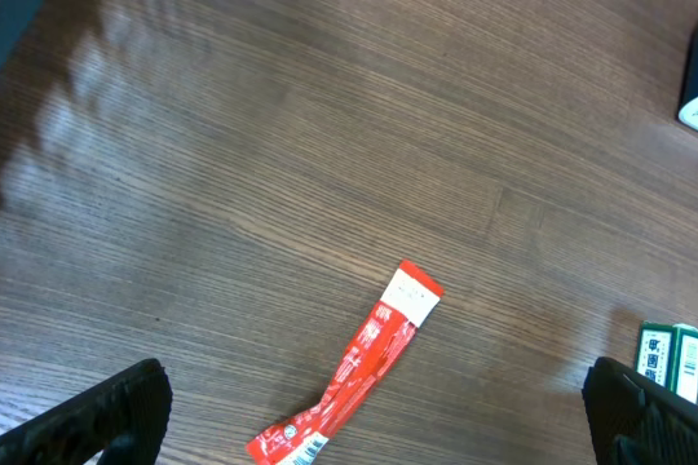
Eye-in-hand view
* **end effector approach offset of the red packet at column 291, row 441:** 9 cm
* **the green packet at column 670, row 346 forward offset from the gripper tips along the tool axis:** 16 cm
* **lateral gap from the gripper to the red packet at column 291, row 441:** 5 cm left
* **the green packet at column 670, row 346 L/R of the fingertips:** right
